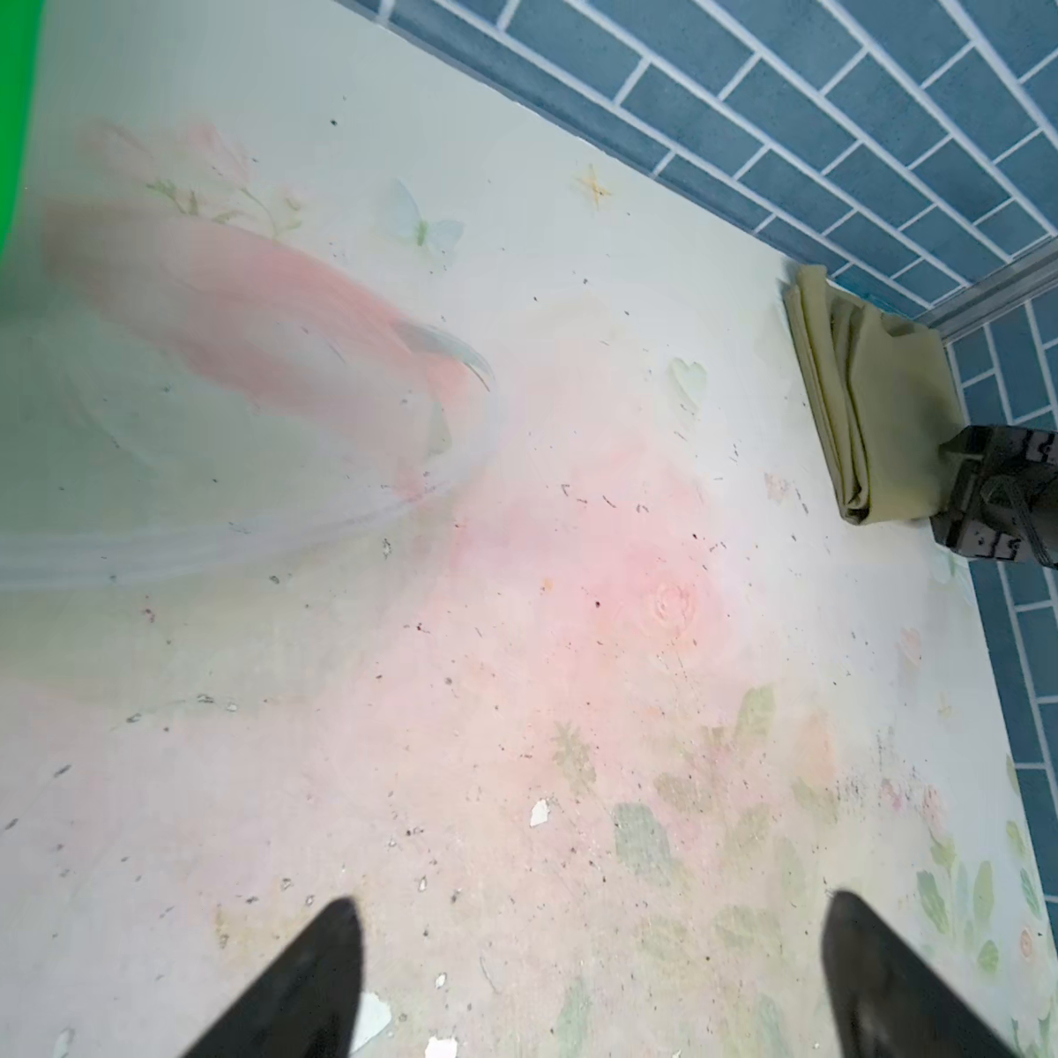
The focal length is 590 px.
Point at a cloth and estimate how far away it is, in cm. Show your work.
Position in the image: (872, 361)
Edges: (855, 297), (916, 518)
Apparent size = √((916 − 855)² + (518 − 297)²) = 229 px
Physical size ≈ 19.8 cm
Distance = focal length × physical size ÷ apparent size = 590 × 19.8 ÷ 229 = 51.0 cm
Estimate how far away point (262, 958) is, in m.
0.207
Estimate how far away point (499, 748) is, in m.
0.273
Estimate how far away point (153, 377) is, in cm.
22.3
